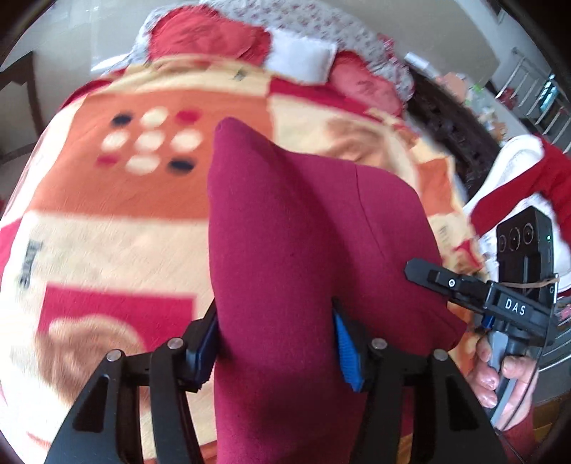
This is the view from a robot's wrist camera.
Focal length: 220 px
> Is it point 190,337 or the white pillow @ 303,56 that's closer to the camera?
point 190,337
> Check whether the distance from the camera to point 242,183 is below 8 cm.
no
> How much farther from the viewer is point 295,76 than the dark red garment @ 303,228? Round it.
46 cm
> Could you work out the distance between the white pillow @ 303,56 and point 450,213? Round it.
70 cm
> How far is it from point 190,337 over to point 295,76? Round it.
80 cm
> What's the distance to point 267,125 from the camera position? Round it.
29 cm
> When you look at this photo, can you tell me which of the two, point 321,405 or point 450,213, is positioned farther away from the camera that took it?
point 450,213
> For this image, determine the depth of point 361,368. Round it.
7 cm
